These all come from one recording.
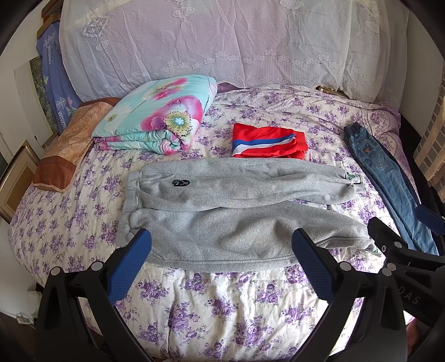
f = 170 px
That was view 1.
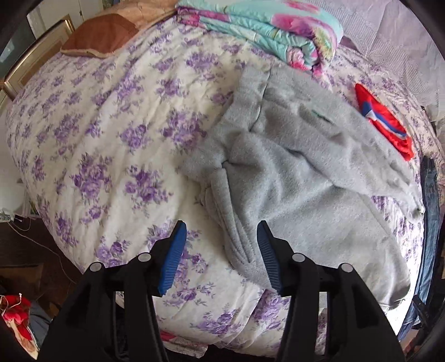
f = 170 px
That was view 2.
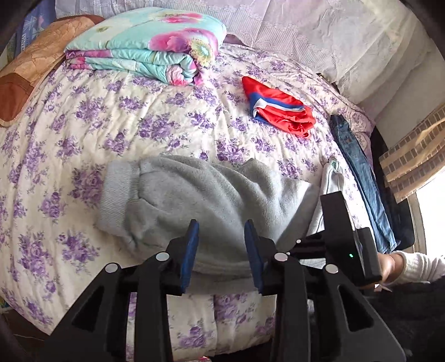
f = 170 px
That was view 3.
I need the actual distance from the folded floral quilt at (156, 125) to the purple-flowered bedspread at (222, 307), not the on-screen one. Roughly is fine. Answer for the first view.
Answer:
49 centimetres
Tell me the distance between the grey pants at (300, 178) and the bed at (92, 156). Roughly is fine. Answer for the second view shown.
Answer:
29 centimetres
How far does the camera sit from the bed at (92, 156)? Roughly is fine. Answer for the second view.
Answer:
19 centimetres
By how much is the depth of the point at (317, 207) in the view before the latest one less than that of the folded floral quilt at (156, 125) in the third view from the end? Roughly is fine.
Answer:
24 centimetres
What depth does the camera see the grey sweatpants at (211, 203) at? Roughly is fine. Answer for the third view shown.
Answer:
22 centimetres
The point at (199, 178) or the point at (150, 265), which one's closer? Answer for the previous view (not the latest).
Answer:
The point at (150, 265)
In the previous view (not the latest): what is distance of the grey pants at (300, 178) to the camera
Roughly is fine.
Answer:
19 centimetres
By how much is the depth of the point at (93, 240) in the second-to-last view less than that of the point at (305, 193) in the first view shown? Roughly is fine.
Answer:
21 centimetres
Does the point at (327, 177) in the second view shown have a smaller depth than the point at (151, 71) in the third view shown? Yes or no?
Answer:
Yes
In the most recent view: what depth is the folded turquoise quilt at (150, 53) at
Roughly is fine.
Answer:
29 centimetres
